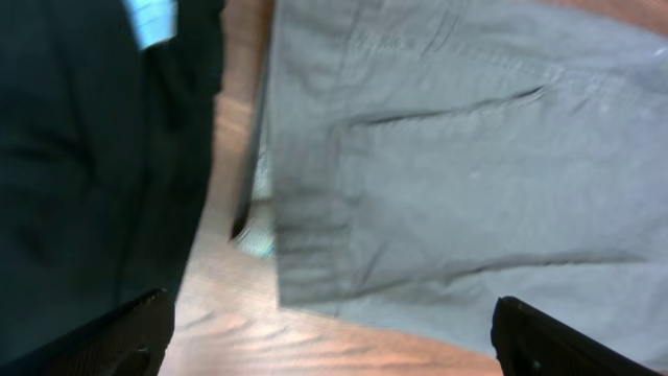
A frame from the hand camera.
shallower of the spot at (649, 147) and the spot at (74, 92): spot at (74, 92)
depth gap the spot at (213, 305) vs the spot at (177, 131) (cm): 6
the spot at (271, 292) camera distance (cm): 27
distance between the spot at (18, 156) and the spot at (74, 92) (cm): 5
the spot at (190, 324) vs the spot at (18, 156) nearer: spot at (18, 156)
